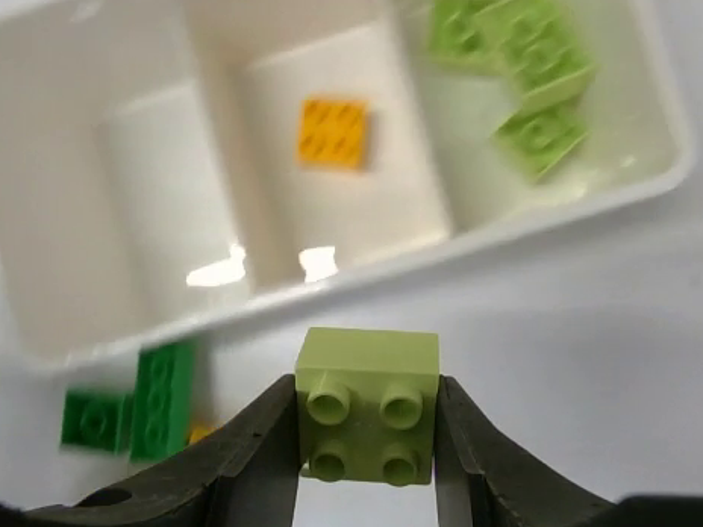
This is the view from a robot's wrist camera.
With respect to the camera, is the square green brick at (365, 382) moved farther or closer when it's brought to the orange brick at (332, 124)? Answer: farther
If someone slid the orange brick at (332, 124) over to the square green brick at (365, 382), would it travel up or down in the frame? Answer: down
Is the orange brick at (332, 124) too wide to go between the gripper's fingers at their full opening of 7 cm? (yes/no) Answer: no
